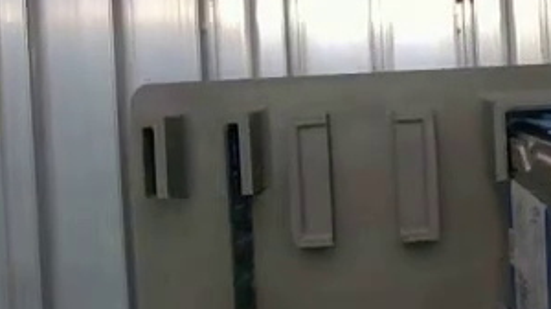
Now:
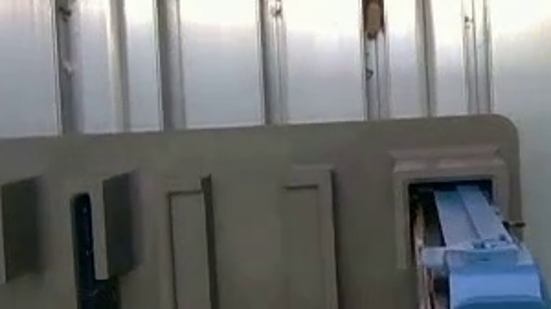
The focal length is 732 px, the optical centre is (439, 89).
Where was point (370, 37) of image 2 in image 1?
[458, 1]
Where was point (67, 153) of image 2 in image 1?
[209, 95]
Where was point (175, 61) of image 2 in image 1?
[295, 21]
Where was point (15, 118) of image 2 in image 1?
[164, 68]
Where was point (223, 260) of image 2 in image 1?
[340, 185]
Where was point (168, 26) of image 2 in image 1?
out of view
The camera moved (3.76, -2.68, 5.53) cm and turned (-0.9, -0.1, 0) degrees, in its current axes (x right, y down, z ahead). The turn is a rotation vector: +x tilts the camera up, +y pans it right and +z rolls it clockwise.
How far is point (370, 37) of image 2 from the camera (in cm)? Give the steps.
Match in image 1: (458, 1)
Lens distortion: small
Corrected for the turn = (458, 1) rotated by (0.9, 0.1, 0) degrees = (459, -11)
Shift in x = 459 − 370 = 89 px
Pixels from centre = 459 − 439 = 20 px
Depth = (focal length × move right − pixels from centre × move ahead) / shift = (732 × 3.76 − 20 × 5.53) / 89 = (2752.32 − 110.6) / 89 = 2641.72 / 89 = 29.7 cm
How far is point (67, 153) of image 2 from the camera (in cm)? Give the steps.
Match in image 1: (209, 95)
Lens distortion: small
Corrected for the turn = (209, 95) rotated by (0.9, 0.1, 0) degrees = (210, 84)
Shift in x = 210 − 67 = 143 px
Pixels from centre = 210 − 439 = -229 px
Depth = (focal length × move right − pixels from centre × move ahead) / shift = (732 × 3.76 − (-229) × 5.53) / 143 = (2752.32 − (-1266.37)) / 143 = 4018.69 / 143 = 28.1 cm
